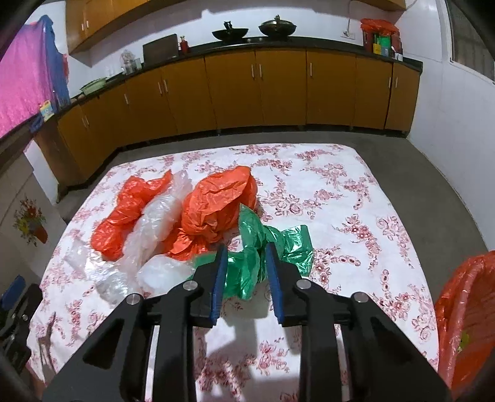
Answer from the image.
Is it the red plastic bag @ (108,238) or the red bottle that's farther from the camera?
the red bottle
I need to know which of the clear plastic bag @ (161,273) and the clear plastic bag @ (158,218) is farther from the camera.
the clear plastic bag @ (158,218)
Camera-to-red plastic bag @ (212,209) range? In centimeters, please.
17.6 cm
